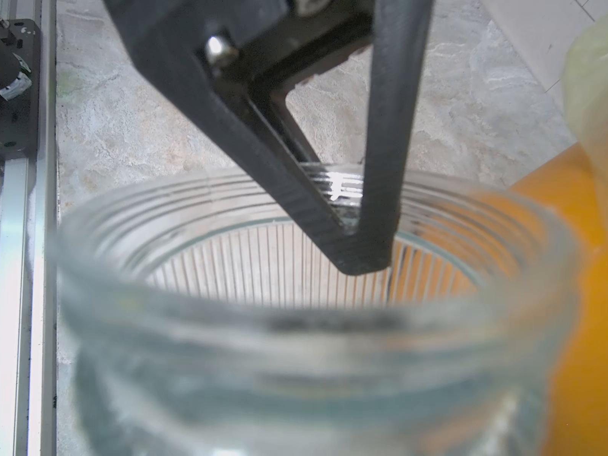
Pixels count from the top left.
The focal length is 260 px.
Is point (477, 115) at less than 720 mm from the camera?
yes

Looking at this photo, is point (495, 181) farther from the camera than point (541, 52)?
no

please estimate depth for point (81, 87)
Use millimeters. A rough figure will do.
340 mm

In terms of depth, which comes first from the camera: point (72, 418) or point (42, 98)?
point (72, 418)

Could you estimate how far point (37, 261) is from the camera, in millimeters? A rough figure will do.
252 mm

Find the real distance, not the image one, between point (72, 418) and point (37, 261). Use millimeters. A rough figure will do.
144 mm

